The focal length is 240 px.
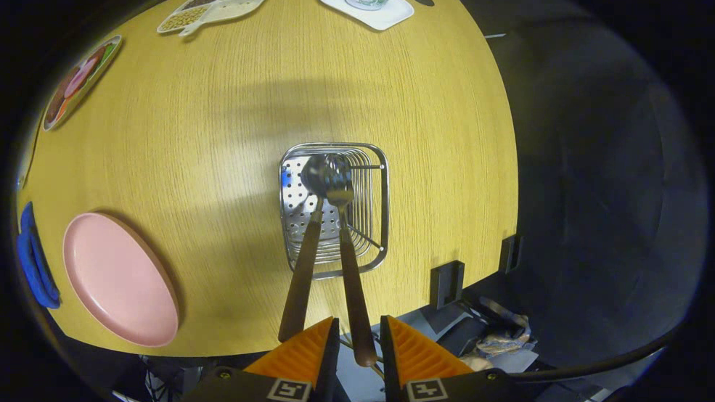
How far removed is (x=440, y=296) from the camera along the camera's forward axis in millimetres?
348

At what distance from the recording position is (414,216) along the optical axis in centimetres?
32.4

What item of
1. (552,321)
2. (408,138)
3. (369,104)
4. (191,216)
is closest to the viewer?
(191,216)

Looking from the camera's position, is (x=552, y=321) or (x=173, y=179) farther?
(x=552, y=321)

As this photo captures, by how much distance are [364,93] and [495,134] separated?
263mm

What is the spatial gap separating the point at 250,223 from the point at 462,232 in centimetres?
32.0

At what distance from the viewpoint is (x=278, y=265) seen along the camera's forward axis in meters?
0.260

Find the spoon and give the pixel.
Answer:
(311,247)

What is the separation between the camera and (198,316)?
0.724ft

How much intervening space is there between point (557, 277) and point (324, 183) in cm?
83.0

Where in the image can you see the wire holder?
[334,207]

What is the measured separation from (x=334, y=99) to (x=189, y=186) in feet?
0.660

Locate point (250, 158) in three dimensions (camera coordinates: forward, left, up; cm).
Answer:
(23.8, 11.5, 5.5)

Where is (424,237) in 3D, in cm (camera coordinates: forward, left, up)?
(33.6, -9.8, -6.0)

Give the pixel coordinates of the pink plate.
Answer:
(119, 280)

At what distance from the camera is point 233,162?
0.231 m

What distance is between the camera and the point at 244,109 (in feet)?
0.751

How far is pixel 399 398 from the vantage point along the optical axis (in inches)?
2.11

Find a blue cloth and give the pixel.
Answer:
(34, 258)

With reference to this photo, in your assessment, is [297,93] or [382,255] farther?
[297,93]

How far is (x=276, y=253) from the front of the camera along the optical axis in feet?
0.845
